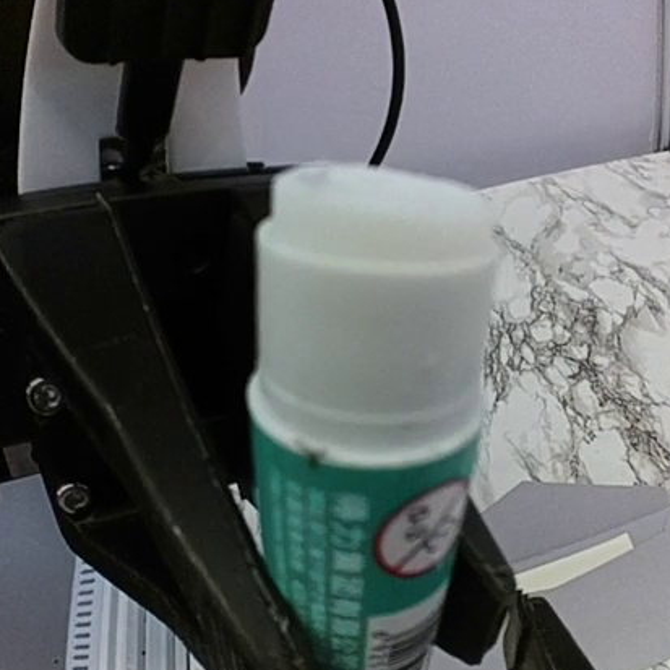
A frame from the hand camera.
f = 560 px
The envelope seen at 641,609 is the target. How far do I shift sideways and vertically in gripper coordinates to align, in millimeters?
Move the gripper 179 mm right and 225 mm down.
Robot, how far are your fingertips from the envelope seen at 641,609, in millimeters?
332 mm from the fingertips.
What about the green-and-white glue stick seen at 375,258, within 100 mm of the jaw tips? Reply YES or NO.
YES
